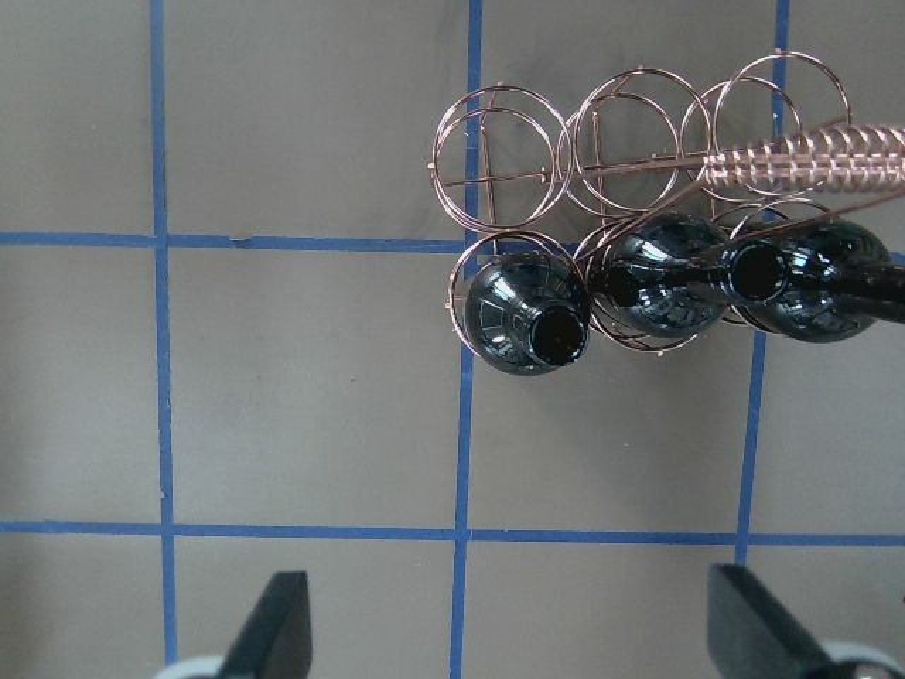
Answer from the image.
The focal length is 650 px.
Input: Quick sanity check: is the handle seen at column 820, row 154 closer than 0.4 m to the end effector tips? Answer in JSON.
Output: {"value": true}
